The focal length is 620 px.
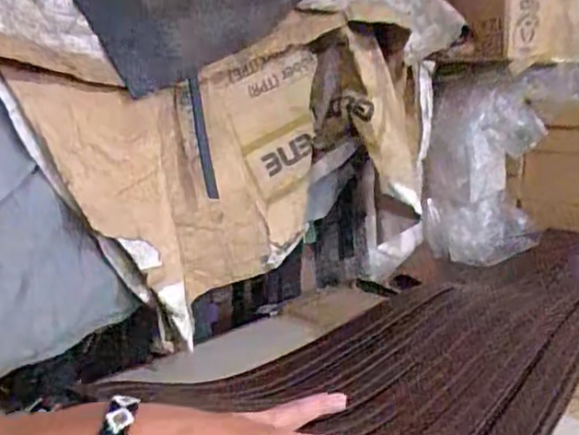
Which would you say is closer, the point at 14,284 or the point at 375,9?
the point at 14,284

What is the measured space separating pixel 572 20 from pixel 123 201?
0.983 meters

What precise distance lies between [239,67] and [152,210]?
221 mm

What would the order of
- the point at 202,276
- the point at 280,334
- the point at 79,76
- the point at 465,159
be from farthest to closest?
the point at 465,159 > the point at 280,334 > the point at 202,276 > the point at 79,76

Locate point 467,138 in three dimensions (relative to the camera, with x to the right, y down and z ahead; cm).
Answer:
(36.0, -16.0, 125.4)

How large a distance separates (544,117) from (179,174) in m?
1.002

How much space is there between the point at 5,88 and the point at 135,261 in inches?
8.64

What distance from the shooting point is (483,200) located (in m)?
1.409

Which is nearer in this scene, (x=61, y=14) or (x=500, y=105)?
(x=61, y=14)

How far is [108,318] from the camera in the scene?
717mm

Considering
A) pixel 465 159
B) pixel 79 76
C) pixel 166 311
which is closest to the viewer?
pixel 79 76

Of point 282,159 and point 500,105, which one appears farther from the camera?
point 500,105

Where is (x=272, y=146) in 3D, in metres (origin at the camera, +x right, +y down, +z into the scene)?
(-0.024, -0.097, 0.857)

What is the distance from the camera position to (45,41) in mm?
606

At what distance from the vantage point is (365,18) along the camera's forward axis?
85.1 cm

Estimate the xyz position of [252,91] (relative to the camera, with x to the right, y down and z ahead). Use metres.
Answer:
(-0.049, -0.167, 0.828)

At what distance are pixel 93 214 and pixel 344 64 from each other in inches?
16.23

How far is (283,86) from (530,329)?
46.6 cm

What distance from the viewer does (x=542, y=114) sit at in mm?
1434

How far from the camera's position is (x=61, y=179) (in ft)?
2.055

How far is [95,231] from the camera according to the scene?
2.165 ft

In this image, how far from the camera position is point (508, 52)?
3.673ft

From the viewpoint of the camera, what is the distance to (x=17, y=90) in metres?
0.584
